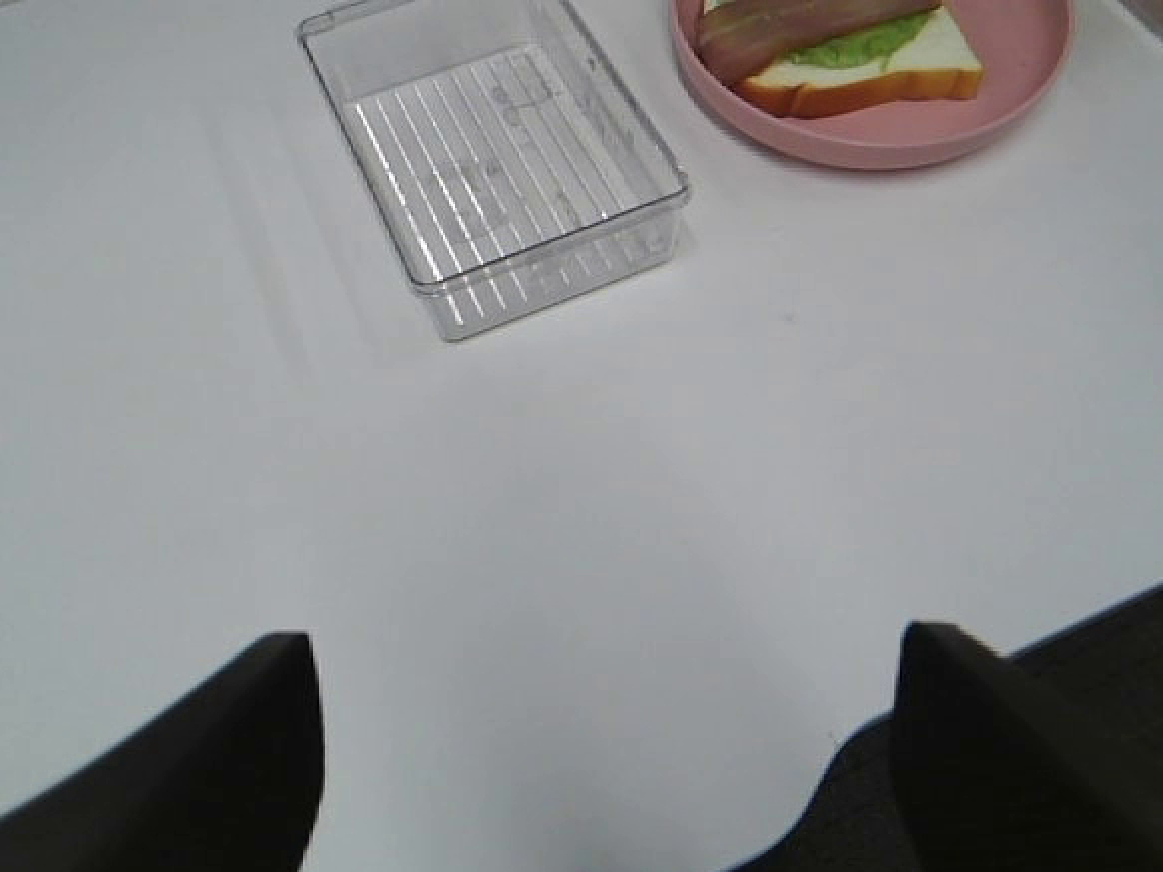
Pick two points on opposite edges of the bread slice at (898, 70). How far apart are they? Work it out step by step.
Real size ≈ 10.8 cm
Endpoints: (767, 112), (970, 48)
Apparent size = √((970 - 767)² + (112 - 48)²) = 213 px
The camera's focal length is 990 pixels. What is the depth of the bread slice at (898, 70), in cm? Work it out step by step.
Depth = focal length × real size / apparent size = 990 × 10.8 / 213 = 50.2 cm
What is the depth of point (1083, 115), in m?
0.522
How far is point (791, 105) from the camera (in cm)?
51.2
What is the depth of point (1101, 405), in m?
0.437
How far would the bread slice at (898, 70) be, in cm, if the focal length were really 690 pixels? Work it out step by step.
Depth = focal length × real size / apparent size = 690 × 10.8 / 213 = 35.0 cm
